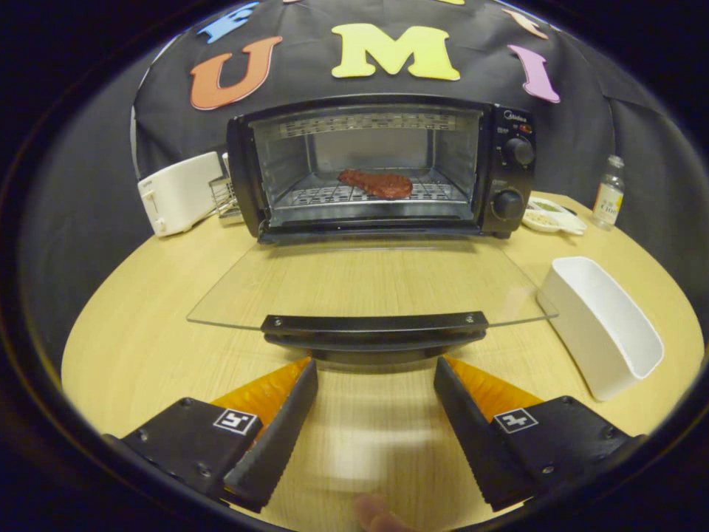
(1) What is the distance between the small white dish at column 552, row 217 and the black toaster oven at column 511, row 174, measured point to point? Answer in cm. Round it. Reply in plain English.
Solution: Approximately 19 centimetres.
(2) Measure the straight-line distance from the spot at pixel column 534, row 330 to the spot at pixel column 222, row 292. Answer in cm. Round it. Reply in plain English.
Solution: roughly 30 centimetres
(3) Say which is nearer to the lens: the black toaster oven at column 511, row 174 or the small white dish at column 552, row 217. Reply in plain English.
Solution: It's the black toaster oven.
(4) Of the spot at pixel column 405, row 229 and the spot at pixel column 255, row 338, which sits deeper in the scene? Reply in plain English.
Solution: The farther one is the spot at pixel column 405, row 229.
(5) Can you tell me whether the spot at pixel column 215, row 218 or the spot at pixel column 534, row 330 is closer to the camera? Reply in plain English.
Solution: I'd say the spot at pixel column 534, row 330.
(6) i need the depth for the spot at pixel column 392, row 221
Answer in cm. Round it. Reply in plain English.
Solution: It's roughly 26 centimetres from the lens.
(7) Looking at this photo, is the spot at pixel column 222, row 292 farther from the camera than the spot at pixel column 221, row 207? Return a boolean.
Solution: False
